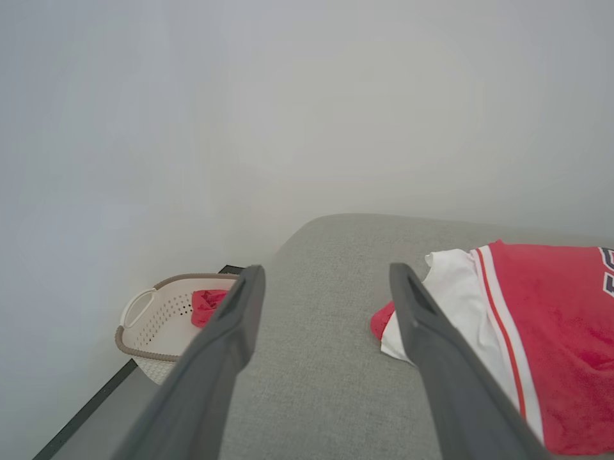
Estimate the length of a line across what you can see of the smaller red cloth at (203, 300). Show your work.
Actual span ≈ 8.4 cm
Opposite edges: (191, 320), (212, 289)
Span in the image = √((212 - 191)² + (320 - 289)²) = 37 px
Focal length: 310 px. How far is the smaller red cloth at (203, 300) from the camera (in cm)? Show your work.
Distance = focal length × actual span / span in the image = 310 × 8.4 / 37 = 70.4 cm
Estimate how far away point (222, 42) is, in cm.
65.2
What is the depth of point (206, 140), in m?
0.789
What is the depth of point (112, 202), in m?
0.615
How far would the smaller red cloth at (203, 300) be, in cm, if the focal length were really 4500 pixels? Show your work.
Distance = focal length × actual span / span in the image = 4500 × 8.4 / 37 = 1021.6 cm
